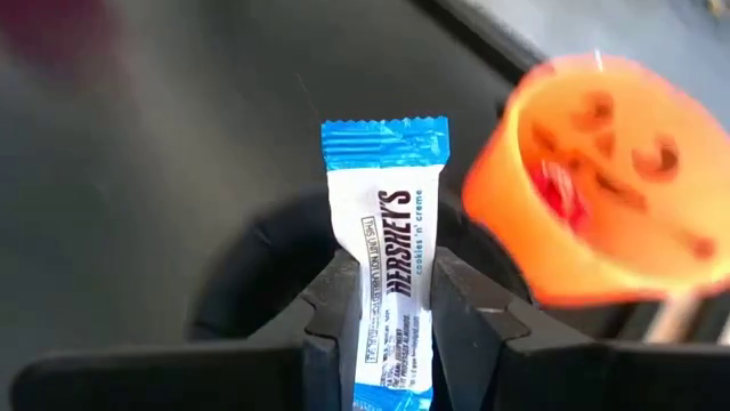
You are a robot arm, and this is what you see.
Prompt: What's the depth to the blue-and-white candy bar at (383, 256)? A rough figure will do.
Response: 4 in

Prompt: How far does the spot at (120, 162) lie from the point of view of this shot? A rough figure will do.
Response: 13 in

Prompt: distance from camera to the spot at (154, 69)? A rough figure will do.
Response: 15 in

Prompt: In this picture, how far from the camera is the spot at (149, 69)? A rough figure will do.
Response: 15 in

